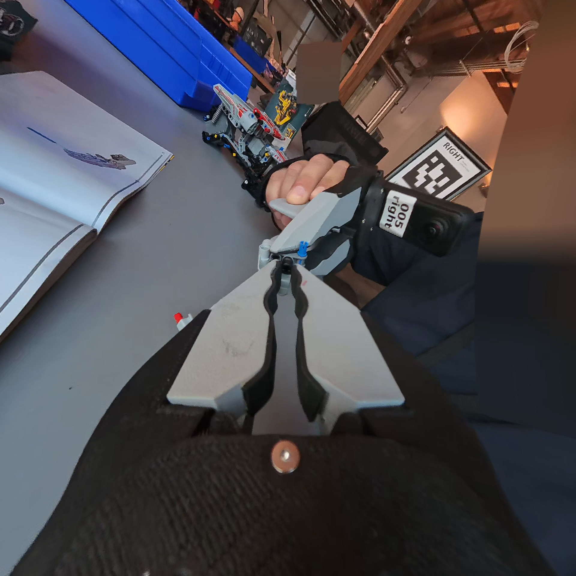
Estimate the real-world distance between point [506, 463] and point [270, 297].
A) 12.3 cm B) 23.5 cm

B) 23.5 cm

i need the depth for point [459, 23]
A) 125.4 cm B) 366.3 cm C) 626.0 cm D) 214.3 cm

B) 366.3 cm

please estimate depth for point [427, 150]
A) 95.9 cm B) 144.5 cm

A) 95.9 cm

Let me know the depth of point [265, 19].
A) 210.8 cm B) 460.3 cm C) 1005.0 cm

A) 210.8 cm

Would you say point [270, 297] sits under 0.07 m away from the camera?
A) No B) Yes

A) No

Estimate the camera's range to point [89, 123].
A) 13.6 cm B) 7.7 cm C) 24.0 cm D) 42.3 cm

C) 24.0 cm

